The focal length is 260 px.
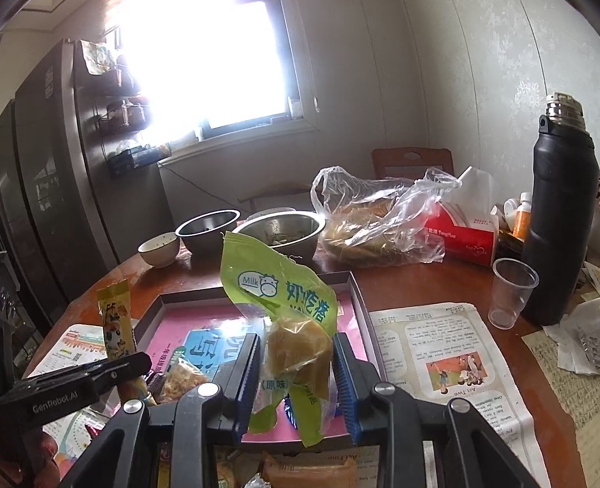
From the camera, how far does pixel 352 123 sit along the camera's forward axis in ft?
4.094

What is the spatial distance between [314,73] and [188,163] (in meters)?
0.834

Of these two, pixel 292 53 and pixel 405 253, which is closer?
pixel 405 253

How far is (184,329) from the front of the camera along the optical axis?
0.319 meters

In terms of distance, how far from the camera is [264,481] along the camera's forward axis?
0.129m

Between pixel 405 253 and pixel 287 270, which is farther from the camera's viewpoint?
pixel 405 253

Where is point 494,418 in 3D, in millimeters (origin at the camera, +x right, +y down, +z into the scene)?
(181, 151, 141)

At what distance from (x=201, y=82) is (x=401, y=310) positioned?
1.525 m

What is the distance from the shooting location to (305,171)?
1.353m

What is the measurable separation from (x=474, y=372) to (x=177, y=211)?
1.536 m

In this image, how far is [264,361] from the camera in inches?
3.78

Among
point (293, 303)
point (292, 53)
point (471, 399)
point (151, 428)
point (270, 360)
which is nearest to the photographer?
point (151, 428)

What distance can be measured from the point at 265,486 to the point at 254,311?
0.435 ft

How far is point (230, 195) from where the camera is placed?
1.388 m

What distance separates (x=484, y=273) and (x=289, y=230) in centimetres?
37.4

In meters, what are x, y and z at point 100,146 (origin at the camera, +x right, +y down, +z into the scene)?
(-0.828, -0.441, 0.782)

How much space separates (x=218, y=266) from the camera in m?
0.510

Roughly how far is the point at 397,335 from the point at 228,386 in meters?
0.246

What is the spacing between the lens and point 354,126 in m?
1.253

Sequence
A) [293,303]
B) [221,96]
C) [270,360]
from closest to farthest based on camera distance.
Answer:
[270,360] < [293,303] < [221,96]

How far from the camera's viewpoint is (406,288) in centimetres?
35.2

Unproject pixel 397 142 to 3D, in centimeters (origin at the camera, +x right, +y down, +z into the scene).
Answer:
(53.8, -58.1, 129.0)

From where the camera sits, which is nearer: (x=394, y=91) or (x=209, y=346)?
(x=209, y=346)
